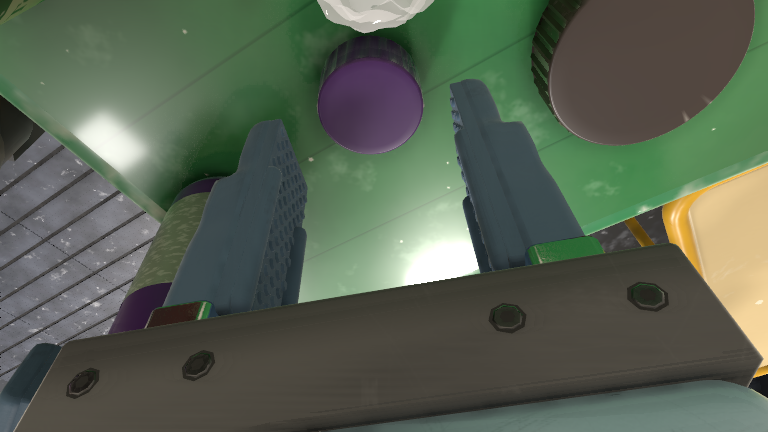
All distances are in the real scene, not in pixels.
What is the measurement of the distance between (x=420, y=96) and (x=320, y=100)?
0.115 feet

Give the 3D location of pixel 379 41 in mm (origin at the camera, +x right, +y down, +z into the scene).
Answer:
(-2, -63, 167)

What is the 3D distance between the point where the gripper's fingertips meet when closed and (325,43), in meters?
0.048

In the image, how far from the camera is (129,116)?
0.189 meters

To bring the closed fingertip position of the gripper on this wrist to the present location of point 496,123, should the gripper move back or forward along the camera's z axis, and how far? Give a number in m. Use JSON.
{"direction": "back", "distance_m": 0.036}

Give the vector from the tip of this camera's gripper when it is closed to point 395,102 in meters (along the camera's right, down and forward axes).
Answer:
(0.008, -0.015, 0.014)

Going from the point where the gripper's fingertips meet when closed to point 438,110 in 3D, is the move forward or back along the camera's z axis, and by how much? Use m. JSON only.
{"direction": "forward", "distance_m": 0.041}

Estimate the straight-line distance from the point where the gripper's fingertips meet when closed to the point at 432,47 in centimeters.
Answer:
5.0

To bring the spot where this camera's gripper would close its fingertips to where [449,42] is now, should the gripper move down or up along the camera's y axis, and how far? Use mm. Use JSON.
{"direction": "up", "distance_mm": 40}

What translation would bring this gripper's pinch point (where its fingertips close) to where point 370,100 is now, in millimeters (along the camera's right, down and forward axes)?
(-1, -16, 13)

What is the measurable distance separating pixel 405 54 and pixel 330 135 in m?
0.041

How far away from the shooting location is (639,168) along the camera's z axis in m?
0.215

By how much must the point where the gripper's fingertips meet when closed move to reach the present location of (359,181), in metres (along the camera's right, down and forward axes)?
(-0.008, 0.009, 0.062)

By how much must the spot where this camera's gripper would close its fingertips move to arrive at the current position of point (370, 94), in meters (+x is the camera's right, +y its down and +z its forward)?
(-0.001, -0.018, 0.011)

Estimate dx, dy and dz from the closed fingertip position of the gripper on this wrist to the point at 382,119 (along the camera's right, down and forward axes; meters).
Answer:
(0.003, -0.010, 0.018)

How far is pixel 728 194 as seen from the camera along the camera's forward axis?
351 mm

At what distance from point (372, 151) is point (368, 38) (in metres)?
0.041

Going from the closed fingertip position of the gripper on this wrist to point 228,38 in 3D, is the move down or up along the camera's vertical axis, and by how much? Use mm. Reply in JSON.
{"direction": "up", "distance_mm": 40}

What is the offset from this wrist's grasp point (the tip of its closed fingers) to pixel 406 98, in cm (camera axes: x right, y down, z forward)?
(1.1, -1.6, 1.3)

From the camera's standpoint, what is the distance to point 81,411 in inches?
2.51
